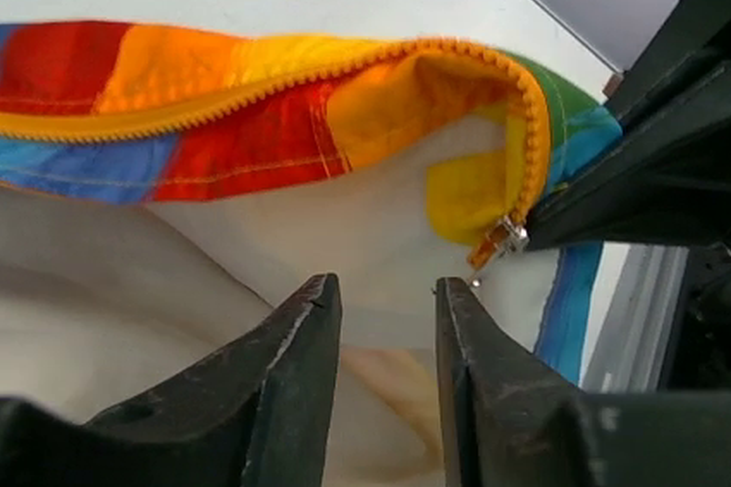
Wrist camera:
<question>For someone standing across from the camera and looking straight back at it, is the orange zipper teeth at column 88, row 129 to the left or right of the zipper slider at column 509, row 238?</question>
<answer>right</answer>
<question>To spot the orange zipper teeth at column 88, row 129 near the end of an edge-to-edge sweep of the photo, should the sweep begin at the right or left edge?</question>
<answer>right</answer>
